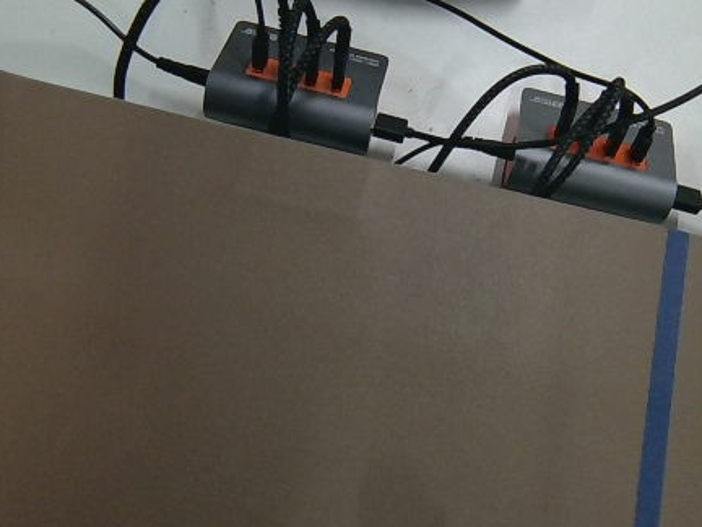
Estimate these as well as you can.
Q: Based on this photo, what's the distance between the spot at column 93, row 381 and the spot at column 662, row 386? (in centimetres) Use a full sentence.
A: The distance separating the spot at column 93, row 381 and the spot at column 662, row 386 is roughly 22.7 cm.
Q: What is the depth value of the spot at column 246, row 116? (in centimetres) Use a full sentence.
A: The range from the camera to the spot at column 246, row 116 is 41.9 cm.
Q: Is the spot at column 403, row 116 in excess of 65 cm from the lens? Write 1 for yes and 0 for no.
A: 0
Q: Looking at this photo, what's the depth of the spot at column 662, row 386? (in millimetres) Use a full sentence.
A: The estimated depth of the spot at column 662, row 386 from the camera is 304 mm.
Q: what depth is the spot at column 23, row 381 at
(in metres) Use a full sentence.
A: The spot at column 23, row 381 has a depth from the camera of 0.289 m.
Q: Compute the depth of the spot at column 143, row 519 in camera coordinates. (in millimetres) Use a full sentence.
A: Measured from the camera, the spot at column 143, row 519 is 276 mm away.
